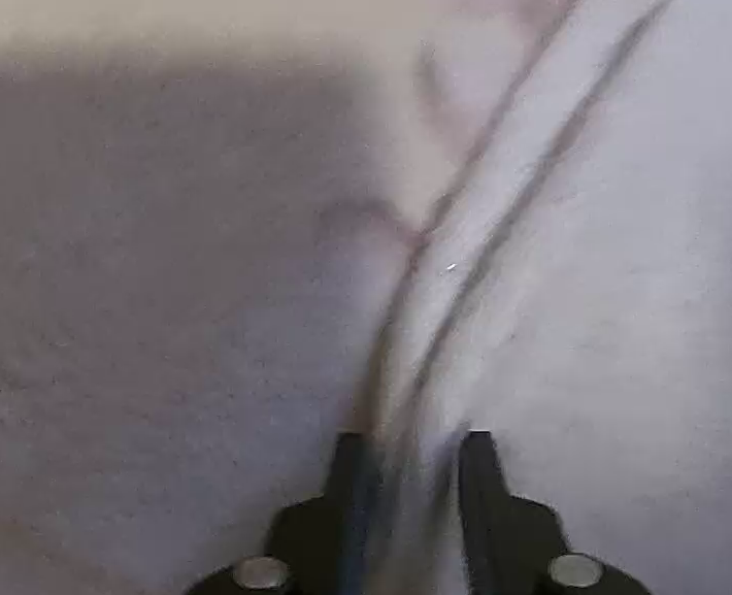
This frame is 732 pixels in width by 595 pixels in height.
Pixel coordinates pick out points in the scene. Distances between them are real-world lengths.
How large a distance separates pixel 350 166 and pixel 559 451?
85 millimetres

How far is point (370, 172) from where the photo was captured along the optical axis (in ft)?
0.450

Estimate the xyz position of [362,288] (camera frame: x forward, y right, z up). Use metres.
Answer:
(0.137, -0.001, 0.002)

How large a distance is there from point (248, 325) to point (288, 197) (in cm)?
2.7

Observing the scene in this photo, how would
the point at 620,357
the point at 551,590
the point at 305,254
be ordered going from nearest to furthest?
1. the point at 551,590
2. the point at 305,254
3. the point at 620,357

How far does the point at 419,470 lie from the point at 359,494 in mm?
31

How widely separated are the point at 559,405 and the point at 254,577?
0.311 feet

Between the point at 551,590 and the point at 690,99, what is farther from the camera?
the point at 690,99

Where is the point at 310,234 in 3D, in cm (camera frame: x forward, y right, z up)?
(13.1, -1.1, 1.3)

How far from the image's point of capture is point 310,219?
13.1 centimetres

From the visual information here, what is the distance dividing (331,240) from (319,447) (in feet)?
0.145

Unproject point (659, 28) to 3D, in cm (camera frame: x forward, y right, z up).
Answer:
(16.7, 8.9, 8.3)

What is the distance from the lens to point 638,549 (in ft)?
0.529

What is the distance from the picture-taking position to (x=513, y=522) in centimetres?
9.4

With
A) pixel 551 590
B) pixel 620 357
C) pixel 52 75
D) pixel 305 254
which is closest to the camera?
pixel 551 590

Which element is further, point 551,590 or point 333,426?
point 333,426

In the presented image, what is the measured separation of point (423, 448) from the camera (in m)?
0.133

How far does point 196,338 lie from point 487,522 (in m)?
0.064

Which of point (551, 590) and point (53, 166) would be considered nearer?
point (551, 590)

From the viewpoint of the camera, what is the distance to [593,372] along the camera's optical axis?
0.153 metres

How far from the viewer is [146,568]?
11.5cm

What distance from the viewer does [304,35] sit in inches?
5.06

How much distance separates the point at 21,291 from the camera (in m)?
0.103
